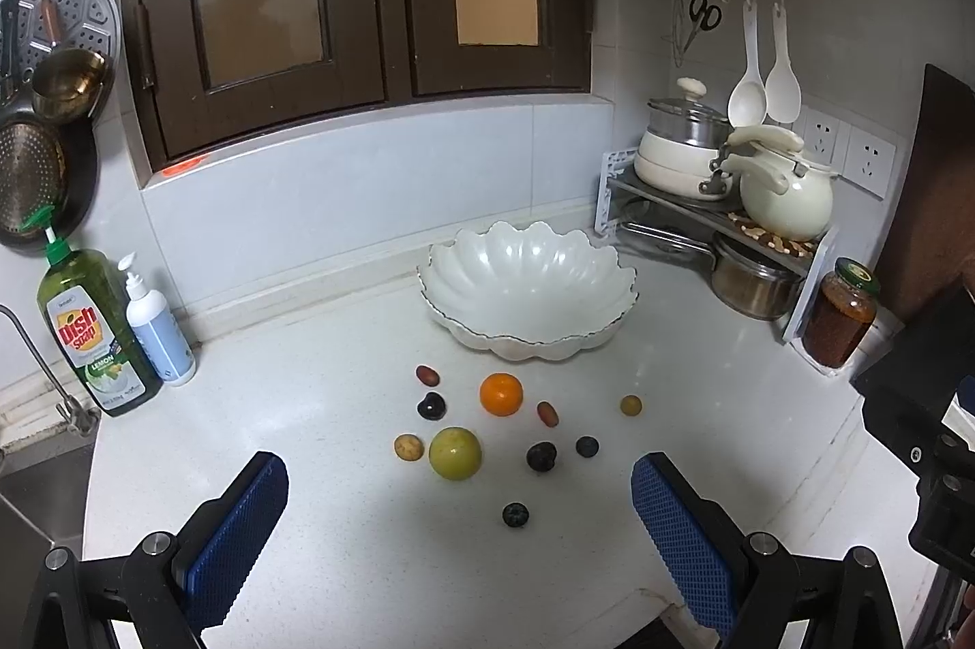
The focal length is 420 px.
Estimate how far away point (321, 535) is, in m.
0.327
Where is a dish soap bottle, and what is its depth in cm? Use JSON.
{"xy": [98, 337], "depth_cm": 36.9}
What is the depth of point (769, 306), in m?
0.511
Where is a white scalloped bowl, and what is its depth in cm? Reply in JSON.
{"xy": [526, 289], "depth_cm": 59.5}
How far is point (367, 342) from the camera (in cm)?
53.2
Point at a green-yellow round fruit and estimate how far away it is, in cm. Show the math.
Position in the image: (456, 453)
Opposite edges: (455, 427), (455, 481)
Size in pixels = 481 - 427 = 54 px
Physical size ≈ 4.9 cm
Depth = focal length × physical size / size in pixels = 420 × 4.9 / 54 = 38.1 cm
